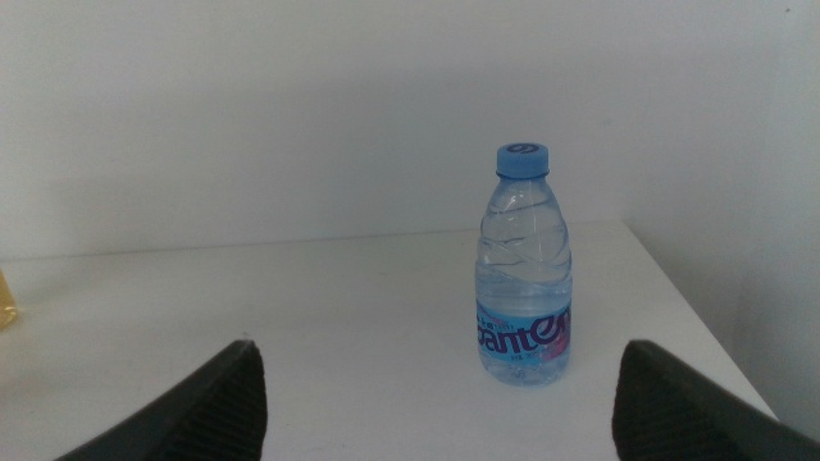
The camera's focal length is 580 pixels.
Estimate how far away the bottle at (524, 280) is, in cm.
40.3
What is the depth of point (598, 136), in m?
0.616
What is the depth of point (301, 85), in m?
0.598
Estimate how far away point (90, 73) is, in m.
0.596
